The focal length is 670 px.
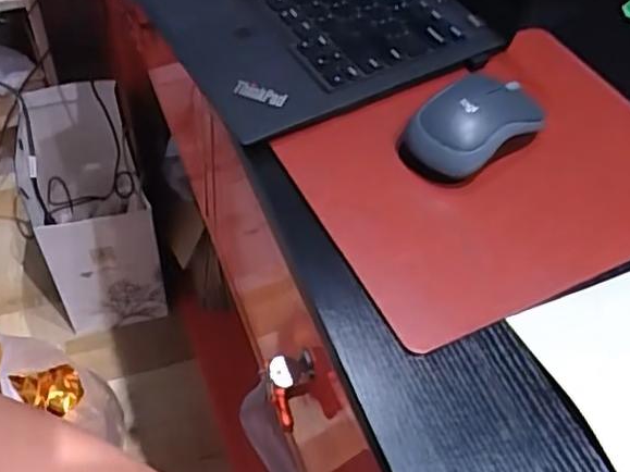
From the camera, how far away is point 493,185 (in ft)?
1.394

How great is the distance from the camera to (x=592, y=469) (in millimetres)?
328

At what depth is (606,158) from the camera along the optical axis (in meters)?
0.441

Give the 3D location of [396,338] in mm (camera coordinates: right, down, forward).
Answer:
(42, 54, 354)

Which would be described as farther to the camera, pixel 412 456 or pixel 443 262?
pixel 443 262

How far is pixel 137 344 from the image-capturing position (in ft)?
3.901

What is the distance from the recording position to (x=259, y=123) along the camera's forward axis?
425 millimetres

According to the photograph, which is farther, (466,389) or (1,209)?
(1,209)

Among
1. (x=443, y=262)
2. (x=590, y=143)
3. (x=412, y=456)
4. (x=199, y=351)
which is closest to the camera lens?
(x=412, y=456)

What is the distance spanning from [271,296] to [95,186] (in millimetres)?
379

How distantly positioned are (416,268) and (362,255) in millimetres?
31

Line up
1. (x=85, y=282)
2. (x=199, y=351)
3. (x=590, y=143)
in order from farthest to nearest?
(x=199, y=351), (x=85, y=282), (x=590, y=143)

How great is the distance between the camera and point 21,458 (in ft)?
0.862

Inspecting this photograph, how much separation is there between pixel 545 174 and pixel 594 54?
0.131m

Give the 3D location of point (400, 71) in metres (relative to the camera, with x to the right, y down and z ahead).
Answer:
(0.057, -0.112, 0.460)

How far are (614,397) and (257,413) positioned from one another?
2.566 feet

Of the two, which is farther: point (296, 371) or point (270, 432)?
point (270, 432)

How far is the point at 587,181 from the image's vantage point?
16.98 inches

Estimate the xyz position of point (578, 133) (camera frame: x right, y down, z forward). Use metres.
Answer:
(0.169, -0.067, 0.452)

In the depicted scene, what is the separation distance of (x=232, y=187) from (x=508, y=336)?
71.2 cm

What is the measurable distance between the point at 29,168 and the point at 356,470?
0.756 m

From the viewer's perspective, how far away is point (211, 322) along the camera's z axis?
1189 millimetres

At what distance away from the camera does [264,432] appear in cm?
107.3
